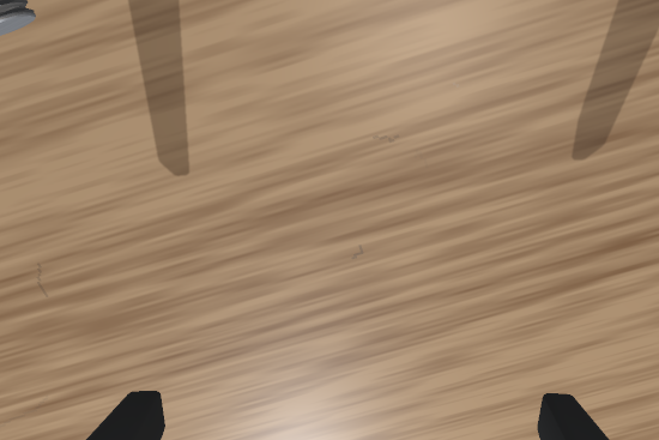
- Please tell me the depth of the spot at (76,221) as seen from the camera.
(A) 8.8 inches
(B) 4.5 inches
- B
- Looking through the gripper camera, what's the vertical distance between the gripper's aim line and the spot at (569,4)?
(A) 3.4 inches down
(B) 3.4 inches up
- B
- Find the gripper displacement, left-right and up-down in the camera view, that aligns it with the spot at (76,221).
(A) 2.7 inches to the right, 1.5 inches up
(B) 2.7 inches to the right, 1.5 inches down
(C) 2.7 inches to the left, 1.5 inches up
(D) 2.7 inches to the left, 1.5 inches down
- C
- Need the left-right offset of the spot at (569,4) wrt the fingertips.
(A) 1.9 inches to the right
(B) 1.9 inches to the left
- A
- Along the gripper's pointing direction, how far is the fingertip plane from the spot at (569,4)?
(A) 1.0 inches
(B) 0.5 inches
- A
